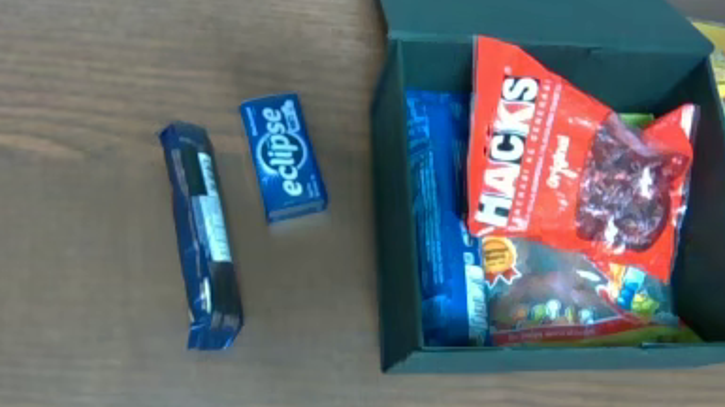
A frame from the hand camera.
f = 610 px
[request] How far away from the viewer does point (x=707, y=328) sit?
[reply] 37.4 cm
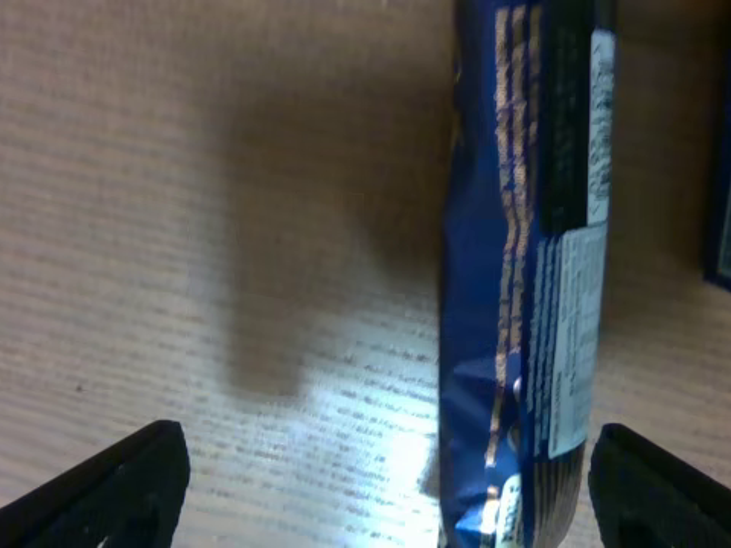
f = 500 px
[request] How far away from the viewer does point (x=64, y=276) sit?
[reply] 12.0 cm
